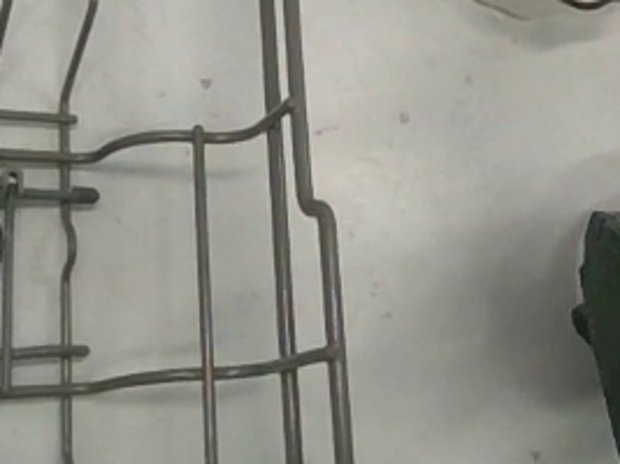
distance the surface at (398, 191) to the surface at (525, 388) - 102 mm
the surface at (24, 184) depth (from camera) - 366 mm
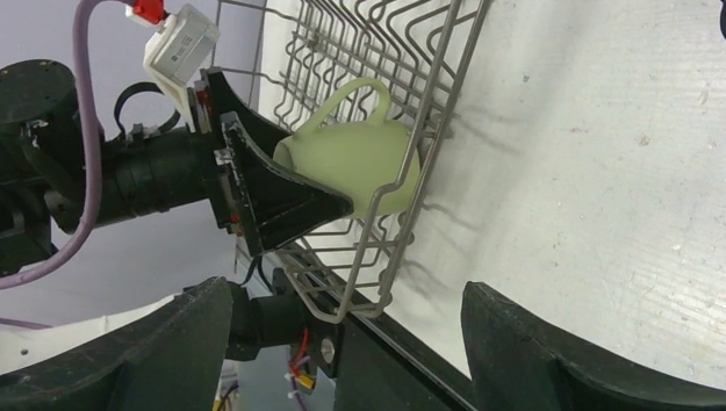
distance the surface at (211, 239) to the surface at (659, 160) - 728 mm
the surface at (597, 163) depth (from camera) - 291 mm
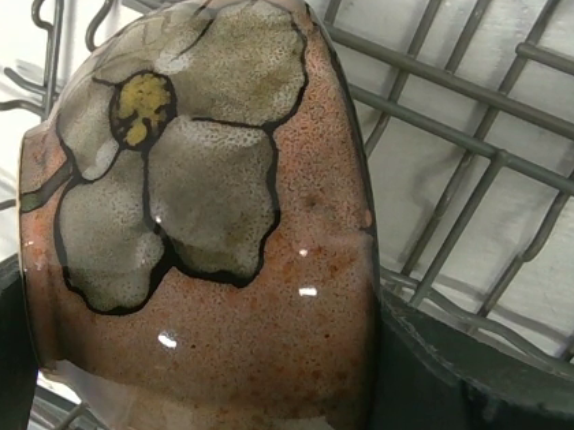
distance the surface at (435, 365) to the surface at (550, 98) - 121 mm
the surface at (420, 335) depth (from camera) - 98 mm
